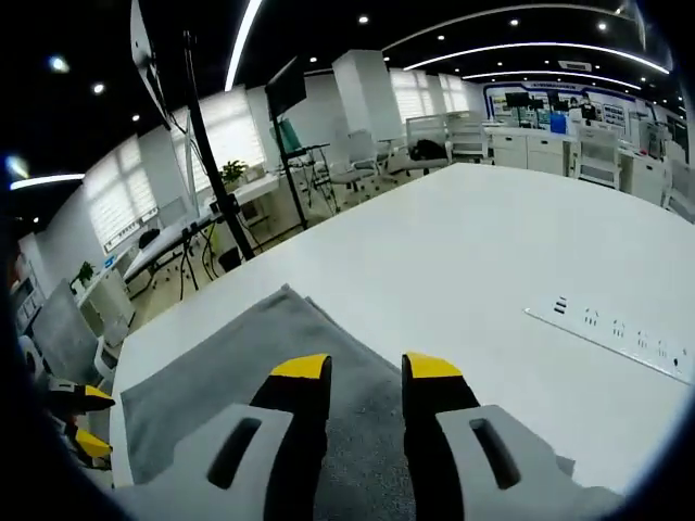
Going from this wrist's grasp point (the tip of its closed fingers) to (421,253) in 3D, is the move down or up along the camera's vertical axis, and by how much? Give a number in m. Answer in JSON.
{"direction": "up", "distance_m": 0.055}

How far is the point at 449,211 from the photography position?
43.5cm

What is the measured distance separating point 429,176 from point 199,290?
72.2 centimetres

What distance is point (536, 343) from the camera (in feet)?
0.500

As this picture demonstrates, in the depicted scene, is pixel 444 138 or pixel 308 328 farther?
pixel 444 138

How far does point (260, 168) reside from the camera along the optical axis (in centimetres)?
249.9

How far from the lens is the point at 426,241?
35.5 centimetres

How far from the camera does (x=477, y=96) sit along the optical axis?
5.277 metres

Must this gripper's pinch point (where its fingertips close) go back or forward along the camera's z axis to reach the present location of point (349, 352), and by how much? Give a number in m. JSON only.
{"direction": "forward", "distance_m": 0.082}

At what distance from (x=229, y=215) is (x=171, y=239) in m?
0.215

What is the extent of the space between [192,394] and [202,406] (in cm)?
2.9

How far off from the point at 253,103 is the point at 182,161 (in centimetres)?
178.9

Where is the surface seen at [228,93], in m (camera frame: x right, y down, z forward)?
(-2.599, -3.159, 3.163)

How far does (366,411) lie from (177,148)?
4814 millimetres

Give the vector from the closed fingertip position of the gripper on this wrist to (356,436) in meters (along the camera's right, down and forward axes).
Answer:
(-0.014, 0.083, 0.005)

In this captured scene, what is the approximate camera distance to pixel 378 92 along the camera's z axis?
3459mm

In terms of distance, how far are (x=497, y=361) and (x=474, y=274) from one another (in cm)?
12.7

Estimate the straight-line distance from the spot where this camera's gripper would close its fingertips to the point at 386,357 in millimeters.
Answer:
81

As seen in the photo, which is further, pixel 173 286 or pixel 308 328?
pixel 173 286

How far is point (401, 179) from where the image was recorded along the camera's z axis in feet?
12.098

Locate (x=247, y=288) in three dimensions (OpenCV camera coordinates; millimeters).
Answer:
(-195, 60, 361)

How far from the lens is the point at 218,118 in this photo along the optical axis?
127.78 inches

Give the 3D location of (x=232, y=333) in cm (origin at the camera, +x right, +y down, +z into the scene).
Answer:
(-17.2, 10.9, 26.3)

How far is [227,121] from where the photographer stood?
3.364 m

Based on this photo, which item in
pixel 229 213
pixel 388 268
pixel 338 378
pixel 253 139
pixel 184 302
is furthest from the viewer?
pixel 253 139

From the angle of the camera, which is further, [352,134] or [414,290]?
[352,134]

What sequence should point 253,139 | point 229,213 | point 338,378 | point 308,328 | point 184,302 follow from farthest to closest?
point 253,139
point 229,213
point 184,302
point 308,328
point 338,378
